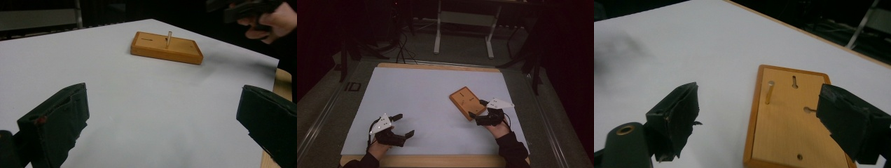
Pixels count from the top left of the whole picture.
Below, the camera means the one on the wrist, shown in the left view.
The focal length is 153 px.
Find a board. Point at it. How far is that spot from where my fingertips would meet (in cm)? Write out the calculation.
Where the fingertips would meet: at (161, 94), depth ≈ 11.4 cm
Board: at (154, 49), depth ≈ 34.2 cm
Forward = object depth - fingertip depth = 34.2 - 11.4 = 22.8 cm
Right of the fingertips ≈ 0.4 cm
Down from the fingertips ≈ -8.6 cm
Distance = sqrt(forward^2 + right^2 + down^2) = sqrt(22.8^2 + 0.4^2 + (-8.6)^2) = 24.4 cm
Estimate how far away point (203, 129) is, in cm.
20.2
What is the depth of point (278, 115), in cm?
6.7
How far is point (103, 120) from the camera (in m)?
0.19
